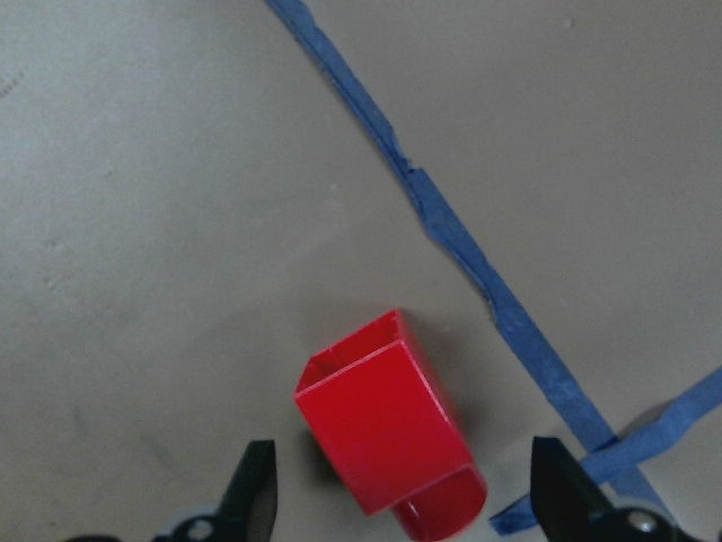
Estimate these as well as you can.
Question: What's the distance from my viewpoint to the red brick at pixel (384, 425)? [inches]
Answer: Maybe 4.9 in.

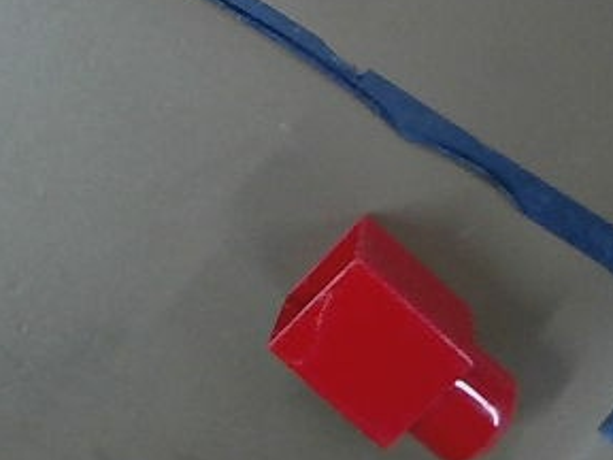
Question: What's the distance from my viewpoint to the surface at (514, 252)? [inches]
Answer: Maybe 9.5 in.

